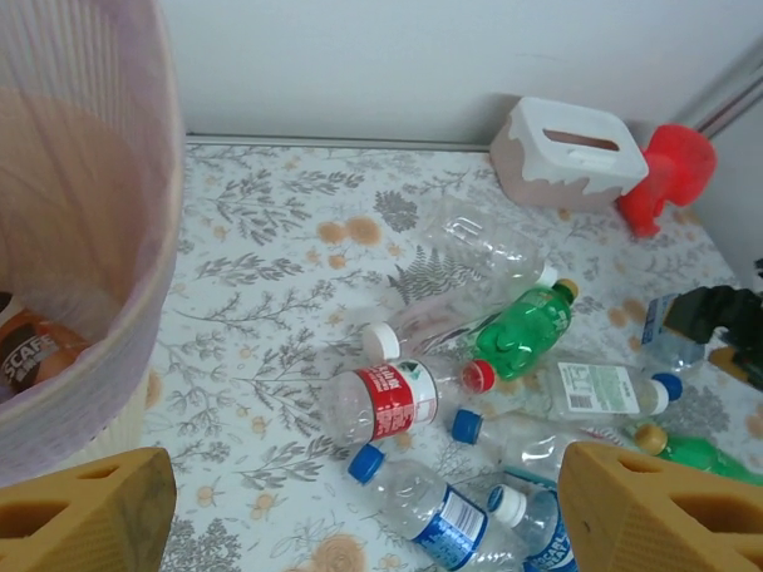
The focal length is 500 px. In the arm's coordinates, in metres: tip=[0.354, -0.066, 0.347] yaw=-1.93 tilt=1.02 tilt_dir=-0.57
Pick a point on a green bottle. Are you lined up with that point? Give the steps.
Green bottle: at (525, 328)
Spot straight below the gripper: (224, 555)
Error right in the picture: about 0.272 m
Error up in the picture: about 0.208 m
Picture right, in the arm's axes = (cos(yaw), sin(yaw)) = (cos(-1.93), sin(-1.93)) = (-0.352, -0.936)
Picture up, in the arm's axes = (-sin(yaw), cos(yaw)) = (0.936, -0.352)
Move = error right * picture right + error up * picture up = 0.272 * (-0.352, -0.936) + 0.208 * (0.936, -0.352) = (0.099, -0.328) m
New position = tip + move = (0.354, -0.066) + (0.099, -0.328) = (0.453, -0.394) m
Distance to move = sqrt(0.099^2 + (-0.328)^2) = 0.343 m
Lined up (within 0.02 m)? 0.343 >= 0.02, so no
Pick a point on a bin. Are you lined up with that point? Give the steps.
Bin: at (149, 287)
Spot straight below the gripper: (224, 555)
Error right in the picture: about -0.052 m
Error up in the picture: about 0.058 m
Picture right, in the arm's axes = (cos(yaw), sin(yaw)) = (cos(-1.93), sin(-1.93)) = (-0.352, -0.936)
Picture up, in the arm's axes = (-sin(yaw), cos(yaw)) = (0.936, -0.352)
Move = error right * picture right + error up * picture up = -0.052 * (-0.352, -0.936) + 0.058 * (0.936, -0.352) = (0.073, 0.028) m
New position = tip + move = (0.354, -0.066) + (0.073, 0.028) = (0.427, -0.038) m
Distance to move = sqrt(0.073^2 + 0.028^2) = 0.078 m
Lined up (within 0.02 m)? 0.078 >= 0.02, so no
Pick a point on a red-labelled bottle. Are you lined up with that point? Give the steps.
Red-labelled bottle: at (387, 403)
Spot straight below the gripper: (224, 555)
Error right in the picture: about 0.111 m
Error up in the picture: about 0.110 m
Picture right, in the arm's axes = (cos(yaw), sin(yaw)) = (cos(-1.93), sin(-1.93)) = (-0.352, -0.936)
Picture up, in the arm's axes = (-sin(yaw), cos(yaw)) = (0.936, -0.352)
Move = error right * picture right + error up * picture up = 0.111 * (-0.352, -0.936) + 0.110 * (0.936, -0.352) = (0.064, -0.143) m
New position = tip + move = (0.354, -0.066) + (0.064, -0.143) = (0.418, -0.209) m
Distance to move = sqrt(0.064^2 + (-0.143)^2) = 0.157 m
Lined up (within 0.02 m)? 0.157 >= 0.02, so no
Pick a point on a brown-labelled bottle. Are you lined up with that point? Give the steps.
Brown-labelled bottle: at (10, 343)
Spot straight below the gripper: (224, 555)
Error right in the picture: about -0.168 m
Error up in the picture: about 0.126 m
Picture right, in the arm's axes = (cos(yaw), sin(yaw)) = (cos(-1.93), sin(-1.93)) = (-0.352, -0.936)
Picture up, in the arm's axes = (-sin(yaw), cos(yaw)) = (0.936, -0.352)
Move = error right * picture right + error up * picture up = -0.168 * (-0.352, -0.936) + 0.126 * (0.936, -0.352) = (0.177, 0.113) m
New position = tip + move = (0.354, -0.066) + (0.177, 0.113) = (0.531, 0.047) m
Distance to move = sqrt(0.177^2 + 0.113^2) = 0.210 m
Lined up (within 0.02 m)? 0.210 >= 0.02, so no
